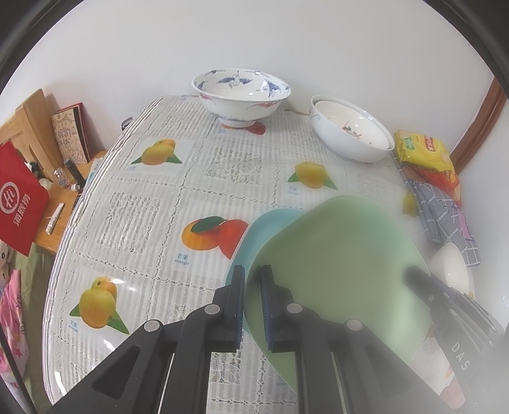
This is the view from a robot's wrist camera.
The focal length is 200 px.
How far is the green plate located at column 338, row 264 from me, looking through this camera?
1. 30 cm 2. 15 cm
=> 2
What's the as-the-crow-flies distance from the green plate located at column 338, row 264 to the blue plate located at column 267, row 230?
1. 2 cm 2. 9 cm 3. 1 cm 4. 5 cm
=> 2
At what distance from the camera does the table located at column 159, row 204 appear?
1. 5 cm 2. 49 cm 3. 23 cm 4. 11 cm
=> 3
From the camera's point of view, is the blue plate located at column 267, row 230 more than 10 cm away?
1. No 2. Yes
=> 2
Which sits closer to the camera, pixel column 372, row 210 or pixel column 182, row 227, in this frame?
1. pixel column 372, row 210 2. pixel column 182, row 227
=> 1
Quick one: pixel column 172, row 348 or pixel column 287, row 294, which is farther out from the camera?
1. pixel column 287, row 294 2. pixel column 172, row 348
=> 1
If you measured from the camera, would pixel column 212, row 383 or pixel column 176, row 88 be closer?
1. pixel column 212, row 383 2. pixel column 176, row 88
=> 1
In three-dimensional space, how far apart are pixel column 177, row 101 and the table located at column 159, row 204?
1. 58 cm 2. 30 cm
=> 2
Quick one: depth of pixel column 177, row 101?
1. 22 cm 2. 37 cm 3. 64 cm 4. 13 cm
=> 2
